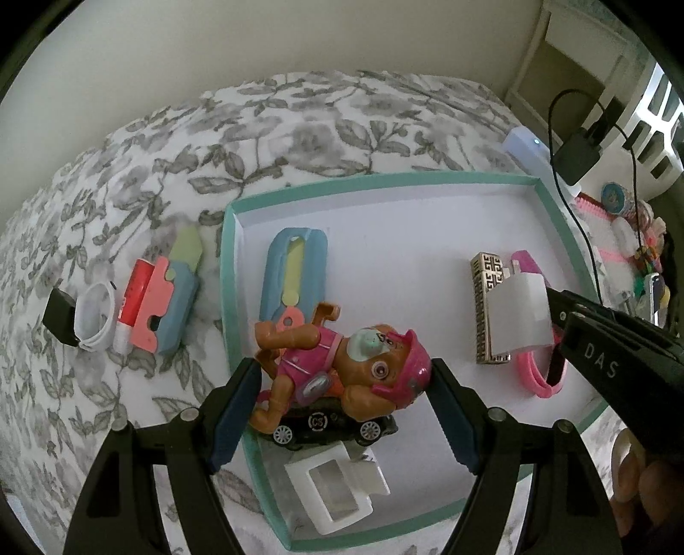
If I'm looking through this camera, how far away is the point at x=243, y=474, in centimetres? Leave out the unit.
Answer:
13.3
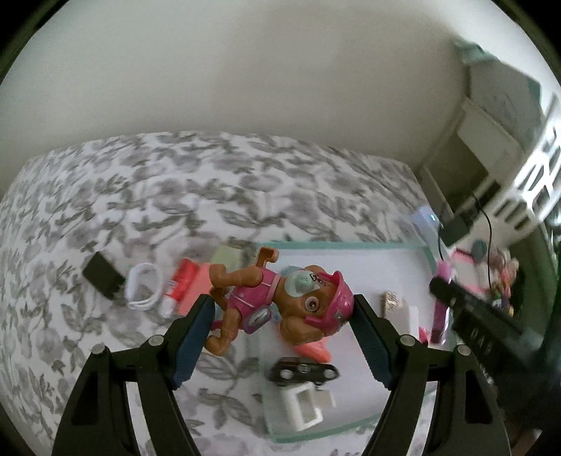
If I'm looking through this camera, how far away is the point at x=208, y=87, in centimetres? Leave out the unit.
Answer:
35.4
